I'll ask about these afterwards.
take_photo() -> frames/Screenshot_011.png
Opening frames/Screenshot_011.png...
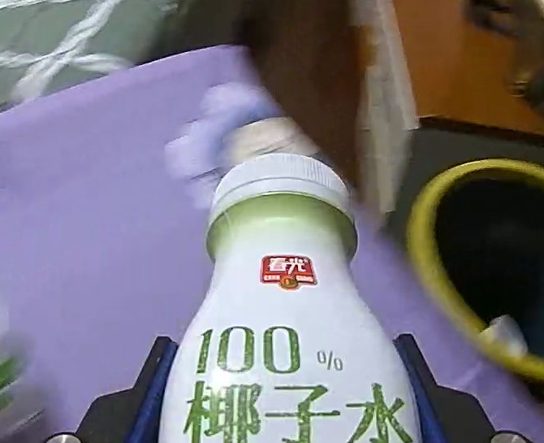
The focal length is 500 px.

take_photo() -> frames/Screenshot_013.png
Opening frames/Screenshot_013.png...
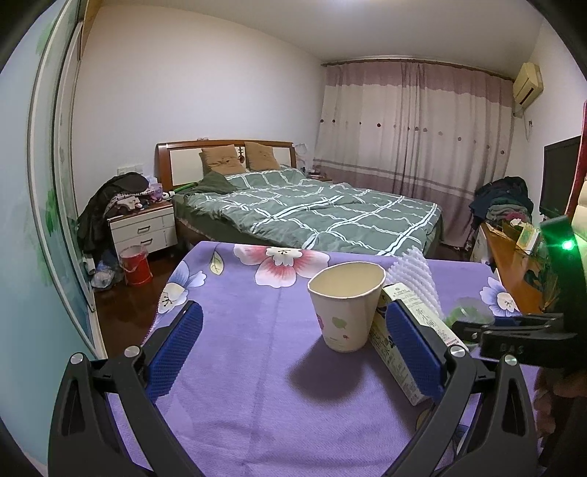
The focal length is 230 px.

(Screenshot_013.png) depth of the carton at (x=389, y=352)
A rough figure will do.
Around 201 mm.
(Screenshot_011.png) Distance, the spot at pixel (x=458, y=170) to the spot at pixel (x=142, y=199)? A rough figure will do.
Around 293 mm.
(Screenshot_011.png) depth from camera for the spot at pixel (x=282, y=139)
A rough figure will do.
Around 388 mm.
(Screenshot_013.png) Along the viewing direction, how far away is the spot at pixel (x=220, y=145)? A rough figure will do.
Around 2233 mm.
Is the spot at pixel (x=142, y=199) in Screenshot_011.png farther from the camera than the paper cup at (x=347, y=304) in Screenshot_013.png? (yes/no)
Yes.
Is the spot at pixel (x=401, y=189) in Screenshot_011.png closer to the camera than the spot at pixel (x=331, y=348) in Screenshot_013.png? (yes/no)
No.
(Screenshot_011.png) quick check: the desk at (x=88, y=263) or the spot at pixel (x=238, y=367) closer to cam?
The spot at pixel (x=238, y=367).
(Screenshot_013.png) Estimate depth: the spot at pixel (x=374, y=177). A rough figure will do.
Around 3012 mm.
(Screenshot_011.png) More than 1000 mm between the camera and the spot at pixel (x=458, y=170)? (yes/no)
No.
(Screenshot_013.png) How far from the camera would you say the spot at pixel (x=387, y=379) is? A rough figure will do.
Around 188 mm.
